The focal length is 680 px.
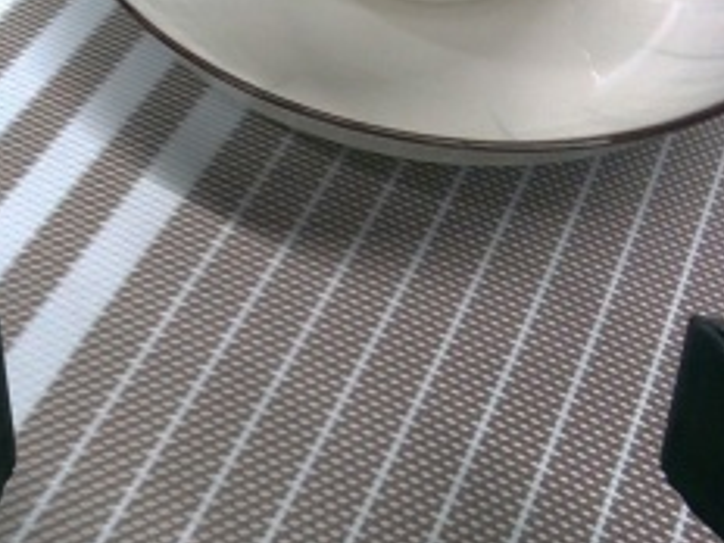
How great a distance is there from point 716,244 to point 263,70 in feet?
0.345

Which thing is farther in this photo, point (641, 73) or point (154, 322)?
point (641, 73)

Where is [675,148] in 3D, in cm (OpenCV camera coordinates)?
(7.1, -2.8, 16.7)

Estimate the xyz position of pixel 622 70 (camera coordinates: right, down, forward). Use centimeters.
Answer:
(5.8, -4.5, 16.3)

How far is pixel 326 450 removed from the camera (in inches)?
4.89

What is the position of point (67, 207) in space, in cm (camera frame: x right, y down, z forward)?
(-6.3, -1.4, 13.9)

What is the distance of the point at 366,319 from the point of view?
13.7cm

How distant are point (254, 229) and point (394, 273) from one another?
0.031m

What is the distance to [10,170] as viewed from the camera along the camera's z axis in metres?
0.141

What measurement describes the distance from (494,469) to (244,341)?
5.2 cm

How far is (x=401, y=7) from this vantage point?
16.9 cm

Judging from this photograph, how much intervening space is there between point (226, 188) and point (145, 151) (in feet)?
0.068

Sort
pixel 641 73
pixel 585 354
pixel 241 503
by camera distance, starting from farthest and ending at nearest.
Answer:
pixel 641 73 > pixel 585 354 > pixel 241 503

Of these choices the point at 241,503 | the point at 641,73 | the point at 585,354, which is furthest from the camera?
the point at 641,73

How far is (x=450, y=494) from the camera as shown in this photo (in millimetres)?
124

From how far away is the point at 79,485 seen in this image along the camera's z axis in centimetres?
11.5

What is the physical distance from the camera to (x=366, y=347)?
13.4cm

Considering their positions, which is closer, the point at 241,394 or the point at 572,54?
the point at 241,394

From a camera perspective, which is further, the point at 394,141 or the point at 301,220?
the point at 301,220

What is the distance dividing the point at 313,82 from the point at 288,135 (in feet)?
0.042

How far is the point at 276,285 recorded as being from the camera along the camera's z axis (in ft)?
0.452

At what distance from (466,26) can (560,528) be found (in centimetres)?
11.4

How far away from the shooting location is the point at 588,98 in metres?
0.157
